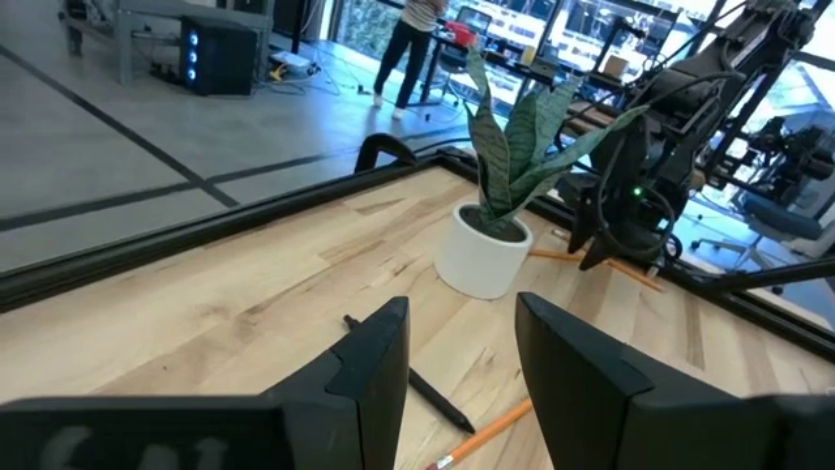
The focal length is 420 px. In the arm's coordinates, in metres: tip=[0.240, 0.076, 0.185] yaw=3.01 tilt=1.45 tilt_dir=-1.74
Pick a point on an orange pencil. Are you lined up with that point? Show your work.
Orange pencil: pixel (500, 424)
Spot straight below the gripper: below the image
Error right in the image ~ 0.118 m
Error up in the image ~ 0.141 m
Image right, in the arm's axes = (cos(yaw), sin(yaw)) = (cos(3.01), sin(3.01)) = (-0.991, 0.131)
Image up, in the arm's axes = (-sin(yaw), cos(yaw)) = (-0.131, -0.991)
Move = error right * image right + error up * image up = 0.118 * (-0.991, 0.131) + 0.141 * (-0.131, -0.991) = (-0.135, -0.124) m
Goal = tip + move = (0.240, 0.076) + (-0.135, -0.124) = (0.105, -0.048) m
Distance to move = sqrt((-0.135)**2 + (-0.124)**2) = 0.183 m
Lined up (within 0.02 m)? 0.183 >= 0.02, so no
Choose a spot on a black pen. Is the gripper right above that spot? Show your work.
Black pen: pixel (424, 389)
Spot straight below the gripper: below the image
Error right in the image ~ 0.055 m
Error up in the image ~ 0.158 m
Image right, in the arm's axes = (cos(yaw), sin(yaw)) = (cos(3.01), sin(3.01)) = (-0.991, 0.131)
Image up, in the arm's axes = (-sin(yaw), cos(yaw)) = (-0.131, -0.991)
Move = error right * image right + error up * image up = 0.055 * (-0.991, 0.131) + 0.158 * (-0.131, -0.991) = (-0.075, -0.149) m
Goal = tip + move = (0.240, 0.076) + (-0.075, -0.149) = (0.165, -0.073) m
Distance to move = sqrt((-0.075)**2 + (-0.149)**2) = 0.167 m
Lined up (within 0.02 m)? 0.167 >= 0.02, so no
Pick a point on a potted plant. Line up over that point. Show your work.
Potted plant: pixel (483, 253)
Spot straight below the gripper: below the image
Error right in the image ~ 0.100 m
Error up in the image ~ 0.306 m
Image right, in the arm's axes = (cos(yaw), sin(yaw)) = (cos(3.01), sin(3.01)) = (-0.991, 0.131)
Image up, in the arm's axes = (-sin(yaw), cos(yaw)) = (-0.131, -0.991)
Move = error right * image right + error up * image up = 0.100 * (-0.991, 0.131) + 0.306 * (-0.131, -0.991) = (-0.139, -0.290) m
Goal = tip + move = (0.240, 0.076) + (-0.139, -0.290) = (0.101, -0.214) m
Distance to move = sqrt((-0.139)**2 + (-0.290)**2) = 0.322 m
Lined up already (within 0.02 m)? 0.322 >= 0.02, so no
